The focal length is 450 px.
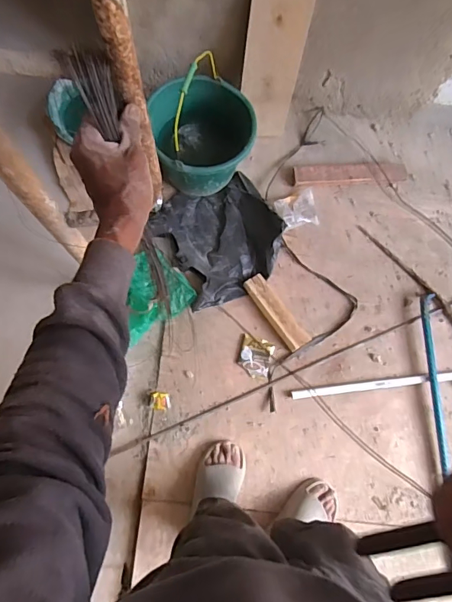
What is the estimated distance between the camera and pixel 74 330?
347mm

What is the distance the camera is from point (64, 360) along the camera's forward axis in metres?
0.330

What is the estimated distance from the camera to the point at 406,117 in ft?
4.603

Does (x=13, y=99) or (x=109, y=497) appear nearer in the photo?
(x=109, y=497)

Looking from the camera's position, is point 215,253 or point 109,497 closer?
point 109,497

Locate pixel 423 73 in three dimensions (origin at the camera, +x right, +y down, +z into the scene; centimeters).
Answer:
(54.5, -62.8, 123.4)

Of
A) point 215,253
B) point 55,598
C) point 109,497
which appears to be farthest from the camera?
point 215,253

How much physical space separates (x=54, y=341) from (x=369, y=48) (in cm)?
120.2

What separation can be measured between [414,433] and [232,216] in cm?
77.7

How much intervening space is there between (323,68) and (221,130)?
0.344m

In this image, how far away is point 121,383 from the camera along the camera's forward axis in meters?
0.383

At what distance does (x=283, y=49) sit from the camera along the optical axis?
114.9cm

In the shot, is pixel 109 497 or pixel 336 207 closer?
pixel 109 497

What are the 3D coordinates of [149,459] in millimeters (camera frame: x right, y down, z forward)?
(-199, 411, 1179)

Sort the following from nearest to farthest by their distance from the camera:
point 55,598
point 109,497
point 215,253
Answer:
1. point 55,598
2. point 109,497
3. point 215,253

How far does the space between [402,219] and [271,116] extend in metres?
0.488

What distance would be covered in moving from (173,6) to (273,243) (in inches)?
26.00

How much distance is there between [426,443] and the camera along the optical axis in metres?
1.222

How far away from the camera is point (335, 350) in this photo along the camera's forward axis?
1273 millimetres

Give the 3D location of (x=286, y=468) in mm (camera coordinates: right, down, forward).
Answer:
(157, 441, 1208)

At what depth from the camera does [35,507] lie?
0.251 m

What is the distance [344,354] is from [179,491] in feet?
1.871

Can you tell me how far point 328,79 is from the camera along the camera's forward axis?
1.295m
